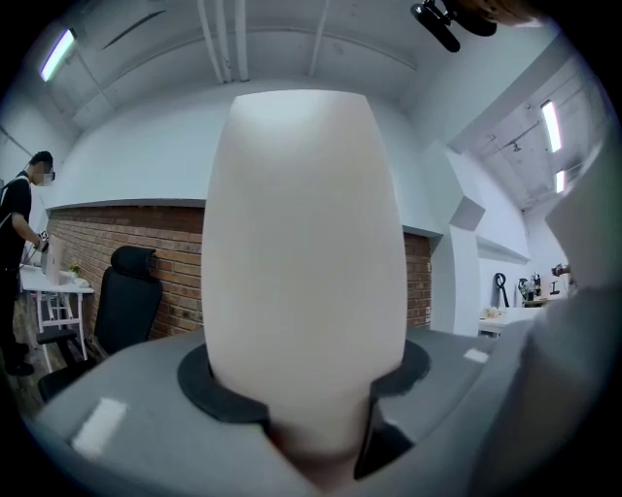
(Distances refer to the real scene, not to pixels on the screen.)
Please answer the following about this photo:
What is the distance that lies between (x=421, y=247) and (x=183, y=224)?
154.8cm

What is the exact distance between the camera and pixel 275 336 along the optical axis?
0.05 meters

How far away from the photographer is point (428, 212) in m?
0.83

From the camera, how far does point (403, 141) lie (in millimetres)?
984

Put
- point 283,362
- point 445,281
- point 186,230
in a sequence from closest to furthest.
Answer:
point 283,362, point 186,230, point 445,281

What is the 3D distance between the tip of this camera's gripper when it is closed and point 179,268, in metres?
0.89

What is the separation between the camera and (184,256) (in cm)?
64.9

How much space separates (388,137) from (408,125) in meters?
0.58

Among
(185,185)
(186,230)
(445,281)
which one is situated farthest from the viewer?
(445,281)

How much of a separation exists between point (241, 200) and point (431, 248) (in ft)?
4.12

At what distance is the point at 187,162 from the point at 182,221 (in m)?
0.35

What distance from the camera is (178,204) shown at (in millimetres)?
627

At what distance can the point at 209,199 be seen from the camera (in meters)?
0.05

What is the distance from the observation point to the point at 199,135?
2.202ft

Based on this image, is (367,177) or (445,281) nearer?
(367,177)

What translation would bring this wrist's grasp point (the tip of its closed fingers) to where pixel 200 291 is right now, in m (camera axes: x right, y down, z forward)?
(-0.572, 0.178, 0.522)

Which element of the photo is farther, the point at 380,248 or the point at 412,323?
the point at 412,323

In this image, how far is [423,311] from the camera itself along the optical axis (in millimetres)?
811

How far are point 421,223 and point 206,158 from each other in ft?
4.37

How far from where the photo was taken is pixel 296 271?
4.9cm

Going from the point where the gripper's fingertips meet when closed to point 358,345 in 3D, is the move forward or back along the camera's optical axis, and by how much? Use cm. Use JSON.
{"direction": "back", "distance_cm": 6.2}

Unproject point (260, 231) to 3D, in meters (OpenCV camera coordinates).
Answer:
(-0.017, -0.005, 0.049)

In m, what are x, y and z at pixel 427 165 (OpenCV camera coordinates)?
(0.957, -0.672, 0.927)

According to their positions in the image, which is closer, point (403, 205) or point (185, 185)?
point (185, 185)

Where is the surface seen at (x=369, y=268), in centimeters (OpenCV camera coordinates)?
(2.1, 0.8, 5.0)

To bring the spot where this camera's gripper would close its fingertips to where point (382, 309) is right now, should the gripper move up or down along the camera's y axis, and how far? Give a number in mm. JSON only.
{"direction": "up", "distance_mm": 30}

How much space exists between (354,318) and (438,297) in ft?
3.88
